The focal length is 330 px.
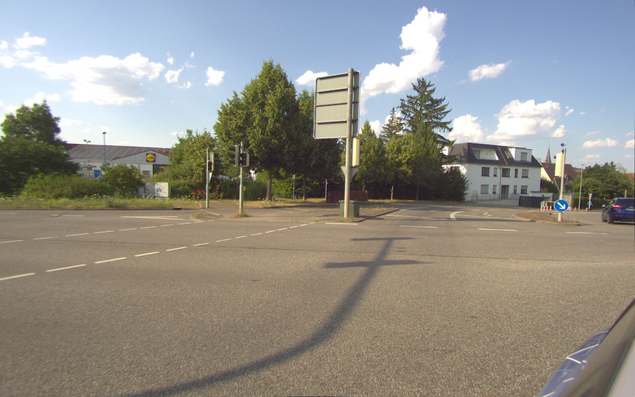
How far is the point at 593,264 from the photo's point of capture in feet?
21.7

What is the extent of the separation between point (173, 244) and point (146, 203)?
39.3 feet

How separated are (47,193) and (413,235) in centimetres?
2082

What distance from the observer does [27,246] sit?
7.32 meters

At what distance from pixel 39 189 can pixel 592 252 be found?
87.2 ft

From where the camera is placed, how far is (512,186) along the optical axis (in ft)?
193

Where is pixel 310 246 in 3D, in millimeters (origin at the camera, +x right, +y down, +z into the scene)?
(-60, 1209, 7930)

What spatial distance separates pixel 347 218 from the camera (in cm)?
1360

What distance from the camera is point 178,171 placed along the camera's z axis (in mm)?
28484

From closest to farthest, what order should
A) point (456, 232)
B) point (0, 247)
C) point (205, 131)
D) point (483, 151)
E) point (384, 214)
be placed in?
point (0, 247)
point (456, 232)
point (384, 214)
point (205, 131)
point (483, 151)

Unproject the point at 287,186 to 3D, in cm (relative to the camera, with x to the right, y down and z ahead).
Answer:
(-310, -92, 3964)

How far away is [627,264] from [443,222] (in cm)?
725

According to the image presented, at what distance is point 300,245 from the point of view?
26.7 feet

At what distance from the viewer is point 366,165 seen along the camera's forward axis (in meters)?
33.1

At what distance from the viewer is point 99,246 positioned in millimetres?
7517

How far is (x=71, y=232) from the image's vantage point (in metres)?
9.34

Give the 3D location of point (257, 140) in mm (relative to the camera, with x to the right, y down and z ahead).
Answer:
(-3522, -3275, 20605)

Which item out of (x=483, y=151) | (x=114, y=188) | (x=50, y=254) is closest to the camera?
(x=50, y=254)

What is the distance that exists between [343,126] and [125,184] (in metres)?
18.2

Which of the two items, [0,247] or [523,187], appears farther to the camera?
[523,187]

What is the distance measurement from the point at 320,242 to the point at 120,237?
537 centimetres

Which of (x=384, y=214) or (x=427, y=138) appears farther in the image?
(x=427, y=138)

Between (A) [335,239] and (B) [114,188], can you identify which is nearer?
(A) [335,239]
